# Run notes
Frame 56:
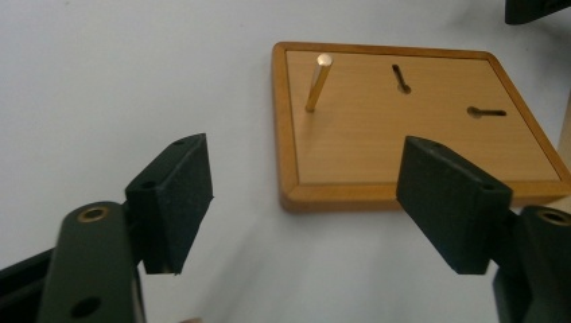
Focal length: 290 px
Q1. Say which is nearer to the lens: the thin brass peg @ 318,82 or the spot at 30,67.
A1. The thin brass peg @ 318,82.

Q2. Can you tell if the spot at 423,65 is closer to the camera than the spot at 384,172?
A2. No.

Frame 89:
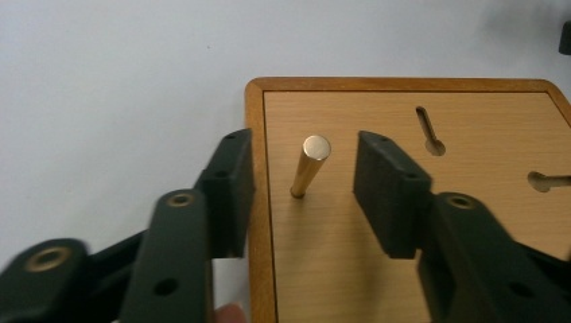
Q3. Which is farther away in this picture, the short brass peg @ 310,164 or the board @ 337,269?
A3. The board.

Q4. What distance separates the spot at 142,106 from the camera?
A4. 15.5 cm.

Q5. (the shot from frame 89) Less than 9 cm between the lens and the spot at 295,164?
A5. No.

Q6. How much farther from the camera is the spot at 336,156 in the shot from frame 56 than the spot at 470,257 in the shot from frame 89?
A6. 10.5 cm.

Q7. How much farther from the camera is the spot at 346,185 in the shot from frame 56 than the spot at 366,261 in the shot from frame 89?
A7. 4.5 cm.

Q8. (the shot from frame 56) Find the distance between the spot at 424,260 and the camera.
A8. 15.9 cm.

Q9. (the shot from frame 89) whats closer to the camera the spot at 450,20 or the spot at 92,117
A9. The spot at 92,117.

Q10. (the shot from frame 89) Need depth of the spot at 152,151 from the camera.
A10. 14.4 cm.

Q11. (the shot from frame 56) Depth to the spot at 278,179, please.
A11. 17.2 cm.

